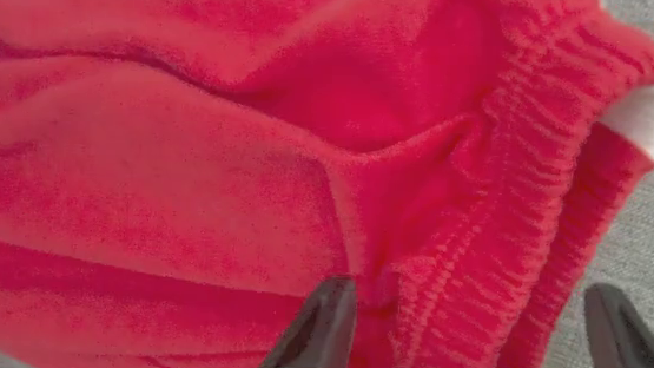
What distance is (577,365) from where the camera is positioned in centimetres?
12.4

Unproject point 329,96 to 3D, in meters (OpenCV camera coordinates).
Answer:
(0.001, -0.019, 0.131)

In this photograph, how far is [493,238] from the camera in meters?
0.101

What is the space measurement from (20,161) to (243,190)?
60mm

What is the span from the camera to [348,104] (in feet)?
0.426

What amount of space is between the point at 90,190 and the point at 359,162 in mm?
72

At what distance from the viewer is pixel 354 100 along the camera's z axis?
0.128 metres

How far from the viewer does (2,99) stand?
0.157 metres

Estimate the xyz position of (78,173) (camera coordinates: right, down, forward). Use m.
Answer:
(-0.059, -0.002, 0.157)

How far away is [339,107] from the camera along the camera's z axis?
0.131 metres

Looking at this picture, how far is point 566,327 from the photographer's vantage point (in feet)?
0.414

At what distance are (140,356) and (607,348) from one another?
0.118 meters

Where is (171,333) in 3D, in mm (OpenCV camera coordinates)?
(-38, 37, 151)

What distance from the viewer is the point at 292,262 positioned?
0.139 m

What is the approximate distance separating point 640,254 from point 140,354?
125mm

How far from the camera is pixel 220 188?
0.143 meters
